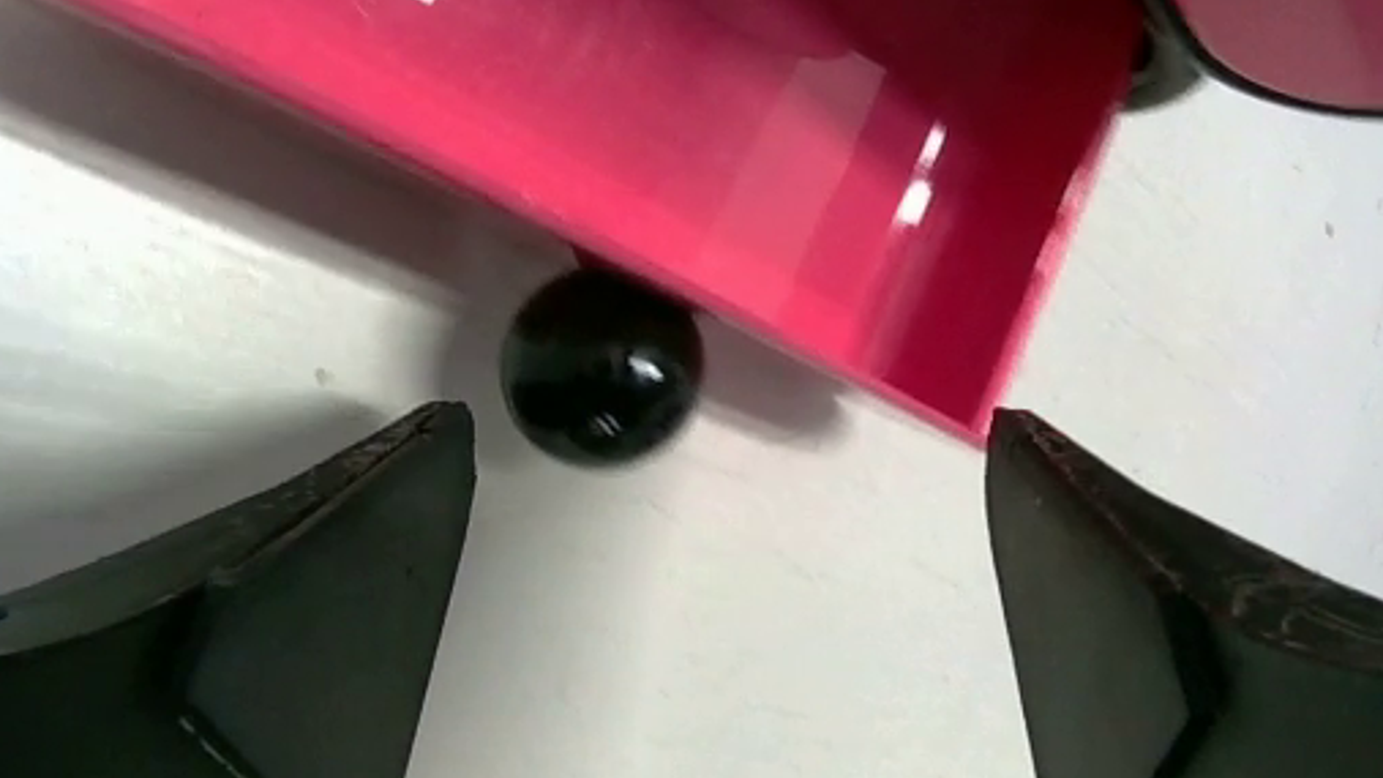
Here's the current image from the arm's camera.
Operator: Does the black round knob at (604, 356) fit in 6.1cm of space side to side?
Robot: Yes.
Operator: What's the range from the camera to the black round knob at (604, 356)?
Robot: Depth: 15.1cm.
